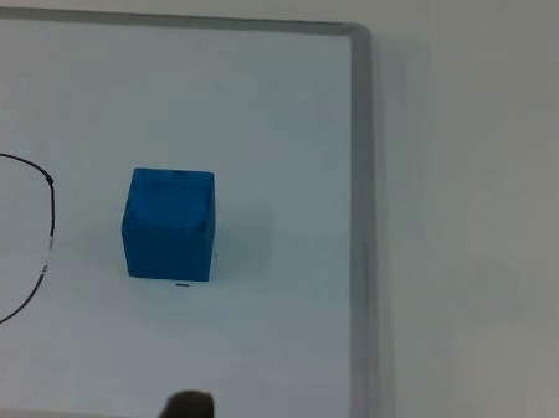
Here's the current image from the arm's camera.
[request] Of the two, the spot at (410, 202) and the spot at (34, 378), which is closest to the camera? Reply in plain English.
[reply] It looks like the spot at (34, 378) is nearer.
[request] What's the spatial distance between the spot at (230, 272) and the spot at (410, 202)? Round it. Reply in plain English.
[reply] 14 cm
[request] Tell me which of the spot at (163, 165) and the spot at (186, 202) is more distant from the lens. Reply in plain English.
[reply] That would be the spot at (163, 165).
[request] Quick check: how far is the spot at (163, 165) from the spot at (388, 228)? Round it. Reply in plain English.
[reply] Roughly 16 cm in a straight line.
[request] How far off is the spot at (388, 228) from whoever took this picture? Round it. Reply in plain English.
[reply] It's about 50 cm away.
